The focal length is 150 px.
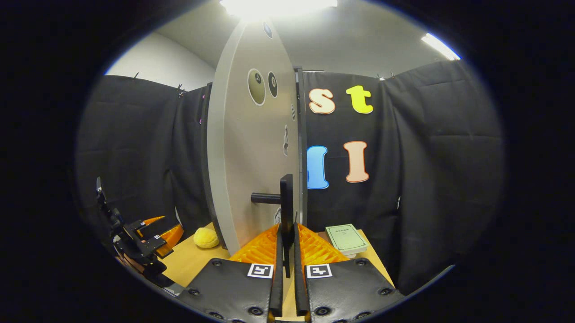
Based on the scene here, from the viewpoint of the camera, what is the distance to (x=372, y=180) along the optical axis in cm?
86.6

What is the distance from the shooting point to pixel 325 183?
89.6 cm

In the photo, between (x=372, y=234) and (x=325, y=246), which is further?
(x=372, y=234)

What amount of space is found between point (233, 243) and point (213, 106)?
134 mm

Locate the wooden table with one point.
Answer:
(188, 260)

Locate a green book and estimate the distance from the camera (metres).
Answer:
[346, 239], 0.596 metres

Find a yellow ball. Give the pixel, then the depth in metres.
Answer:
(206,237), 0.594 metres

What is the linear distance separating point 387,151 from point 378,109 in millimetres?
372

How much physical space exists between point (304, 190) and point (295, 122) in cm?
22.7

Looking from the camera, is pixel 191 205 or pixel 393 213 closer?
pixel 393 213

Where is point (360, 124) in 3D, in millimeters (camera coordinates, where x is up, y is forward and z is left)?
(321, 871, -495)

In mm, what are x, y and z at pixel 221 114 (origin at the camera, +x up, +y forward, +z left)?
(43, 94, 50)

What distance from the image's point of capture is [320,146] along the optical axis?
0.90 m

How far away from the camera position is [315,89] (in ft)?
2.93

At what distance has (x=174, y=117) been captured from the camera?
900 mm

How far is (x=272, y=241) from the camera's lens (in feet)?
0.34

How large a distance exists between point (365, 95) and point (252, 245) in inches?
46.91

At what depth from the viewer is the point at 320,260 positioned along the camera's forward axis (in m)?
0.07

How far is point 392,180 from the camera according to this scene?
0.78 meters
